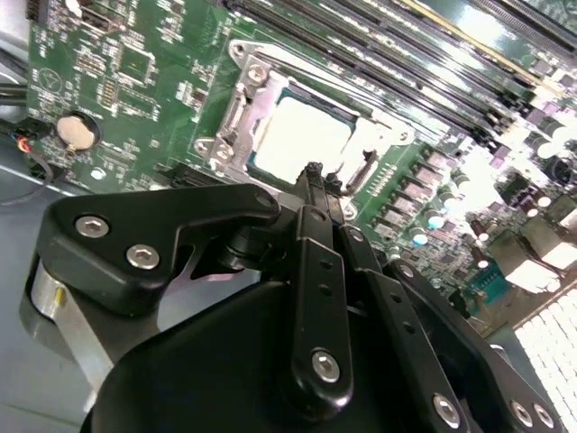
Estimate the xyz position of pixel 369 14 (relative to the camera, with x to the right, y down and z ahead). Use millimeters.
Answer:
(36, -88, 156)

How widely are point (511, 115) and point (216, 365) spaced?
17.5 centimetres

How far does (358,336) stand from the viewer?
8.4cm

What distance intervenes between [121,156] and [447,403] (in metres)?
0.203

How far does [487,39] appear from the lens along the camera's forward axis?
0.519ft

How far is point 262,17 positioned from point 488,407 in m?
0.164

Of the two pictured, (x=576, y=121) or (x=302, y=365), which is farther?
(x=576, y=121)

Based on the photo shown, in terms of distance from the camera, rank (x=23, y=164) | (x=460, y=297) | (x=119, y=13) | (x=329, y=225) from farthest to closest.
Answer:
(x=460, y=297) → (x=23, y=164) → (x=119, y=13) → (x=329, y=225)

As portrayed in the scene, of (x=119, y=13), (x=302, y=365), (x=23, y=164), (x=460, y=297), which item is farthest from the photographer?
(x=460, y=297)

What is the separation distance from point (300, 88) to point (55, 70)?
0.127 meters

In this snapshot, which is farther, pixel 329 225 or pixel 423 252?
pixel 423 252

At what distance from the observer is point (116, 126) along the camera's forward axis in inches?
7.79

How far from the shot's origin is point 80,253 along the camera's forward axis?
2.59 inches

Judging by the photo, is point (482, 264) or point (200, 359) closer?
point (200, 359)

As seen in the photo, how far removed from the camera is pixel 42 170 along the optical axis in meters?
0.209

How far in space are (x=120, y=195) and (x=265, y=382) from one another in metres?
0.053

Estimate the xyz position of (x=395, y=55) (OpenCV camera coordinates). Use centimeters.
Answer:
(5.0, -7.4, 16.5)

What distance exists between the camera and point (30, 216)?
0.194m

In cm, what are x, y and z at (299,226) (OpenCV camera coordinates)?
(0.4, 0.4, 10.9)

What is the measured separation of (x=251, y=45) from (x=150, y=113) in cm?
6.7

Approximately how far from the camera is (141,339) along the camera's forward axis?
0.221 ft

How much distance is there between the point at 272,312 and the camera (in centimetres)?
7.8

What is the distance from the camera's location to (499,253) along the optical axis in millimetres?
215
